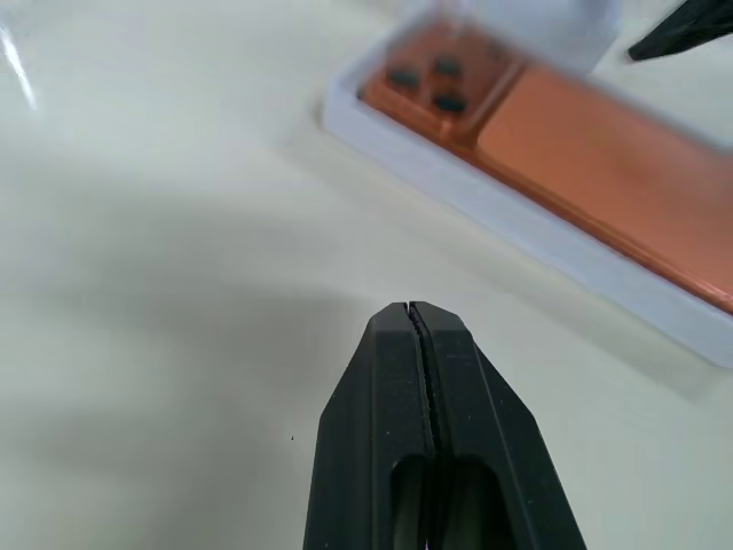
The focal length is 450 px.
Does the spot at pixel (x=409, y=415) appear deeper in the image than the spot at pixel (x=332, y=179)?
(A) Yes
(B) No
(B) No

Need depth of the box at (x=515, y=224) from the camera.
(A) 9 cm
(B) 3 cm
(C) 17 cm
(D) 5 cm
(C) 17 cm

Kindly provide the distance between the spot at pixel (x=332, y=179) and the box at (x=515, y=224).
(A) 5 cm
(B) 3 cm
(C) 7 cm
(C) 7 cm

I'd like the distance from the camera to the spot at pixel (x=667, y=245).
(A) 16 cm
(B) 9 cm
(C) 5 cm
(A) 16 cm

